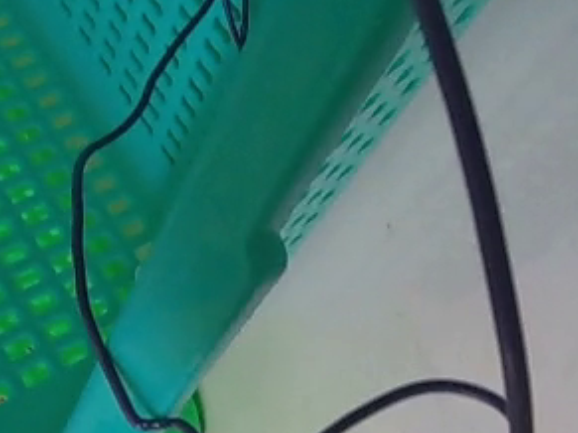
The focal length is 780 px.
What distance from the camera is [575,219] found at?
0.173 m

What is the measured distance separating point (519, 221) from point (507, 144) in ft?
0.062

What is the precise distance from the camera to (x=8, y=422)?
9.72 inches

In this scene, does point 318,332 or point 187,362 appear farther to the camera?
point 318,332

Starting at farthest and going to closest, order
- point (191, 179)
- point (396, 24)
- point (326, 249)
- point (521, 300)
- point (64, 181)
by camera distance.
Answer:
point (64, 181), point (326, 249), point (521, 300), point (191, 179), point (396, 24)

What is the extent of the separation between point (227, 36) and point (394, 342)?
105 millimetres

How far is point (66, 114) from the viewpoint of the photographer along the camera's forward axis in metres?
0.306

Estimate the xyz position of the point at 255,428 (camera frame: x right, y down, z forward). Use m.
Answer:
(-0.013, 0.084, 0.307)

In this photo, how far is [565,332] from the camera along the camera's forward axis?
18.4 centimetres

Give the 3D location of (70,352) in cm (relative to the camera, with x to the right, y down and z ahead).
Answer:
(-7.3, 4.6, 26.3)

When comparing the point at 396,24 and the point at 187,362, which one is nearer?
the point at 396,24

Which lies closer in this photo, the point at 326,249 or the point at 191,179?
the point at 191,179

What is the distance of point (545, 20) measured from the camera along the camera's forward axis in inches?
6.45

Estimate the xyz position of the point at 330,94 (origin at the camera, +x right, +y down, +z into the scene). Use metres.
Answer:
(0.004, -0.011, 0.074)

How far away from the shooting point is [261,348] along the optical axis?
286mm

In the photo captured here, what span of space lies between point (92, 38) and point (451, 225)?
0.165 meters

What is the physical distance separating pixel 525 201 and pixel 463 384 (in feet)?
0.181

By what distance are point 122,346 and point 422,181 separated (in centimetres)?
10.7

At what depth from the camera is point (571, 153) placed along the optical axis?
0.553ft

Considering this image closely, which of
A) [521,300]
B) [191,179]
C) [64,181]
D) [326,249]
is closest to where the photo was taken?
[191,179]

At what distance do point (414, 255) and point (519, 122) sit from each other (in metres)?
0.053

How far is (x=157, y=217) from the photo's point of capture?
0.955 ft

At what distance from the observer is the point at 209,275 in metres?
0.097
